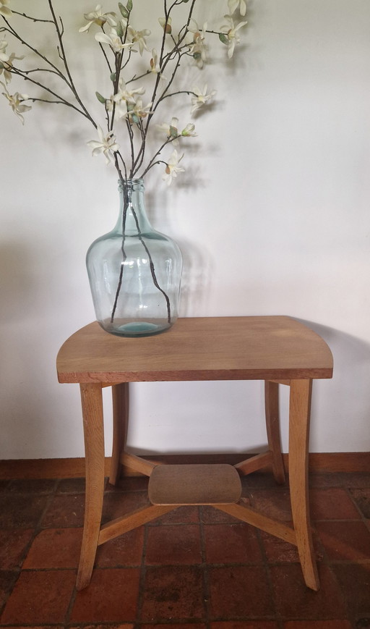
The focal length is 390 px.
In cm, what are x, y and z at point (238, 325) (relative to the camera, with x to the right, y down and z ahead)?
(17, 4, 127)

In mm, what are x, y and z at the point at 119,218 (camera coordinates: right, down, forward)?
(-190, -278, 1138)

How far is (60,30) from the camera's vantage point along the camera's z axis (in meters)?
1.23

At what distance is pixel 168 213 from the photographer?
1.37m

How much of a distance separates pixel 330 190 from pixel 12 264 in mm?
1153

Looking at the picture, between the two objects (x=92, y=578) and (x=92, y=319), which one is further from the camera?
(x=92, y=319)

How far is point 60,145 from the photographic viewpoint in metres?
1.31

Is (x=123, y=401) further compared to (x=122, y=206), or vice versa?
(x=123, y=401)

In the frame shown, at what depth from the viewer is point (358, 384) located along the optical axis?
1.54 meters

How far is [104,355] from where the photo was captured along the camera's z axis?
40.6 inches

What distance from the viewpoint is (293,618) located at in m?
1.06

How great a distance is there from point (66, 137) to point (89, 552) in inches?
51.1

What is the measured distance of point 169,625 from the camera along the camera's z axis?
105 cm

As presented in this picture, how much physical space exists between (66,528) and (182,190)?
1.25 metres

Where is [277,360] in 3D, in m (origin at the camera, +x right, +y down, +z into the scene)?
(0.23, 0.12, 0.98)

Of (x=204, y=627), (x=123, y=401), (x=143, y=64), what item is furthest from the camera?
(x=123, y=401)

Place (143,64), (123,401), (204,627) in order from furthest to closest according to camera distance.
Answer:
1. (123,401)
2. (143,64)
3. (204,627)

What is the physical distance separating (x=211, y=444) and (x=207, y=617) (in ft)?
1.99

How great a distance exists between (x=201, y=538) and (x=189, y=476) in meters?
0.24

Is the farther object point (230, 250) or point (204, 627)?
point (230, 250)

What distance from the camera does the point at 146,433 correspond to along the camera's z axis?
5.19ft

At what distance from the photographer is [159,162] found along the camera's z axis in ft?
3.97

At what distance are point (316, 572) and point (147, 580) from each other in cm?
50
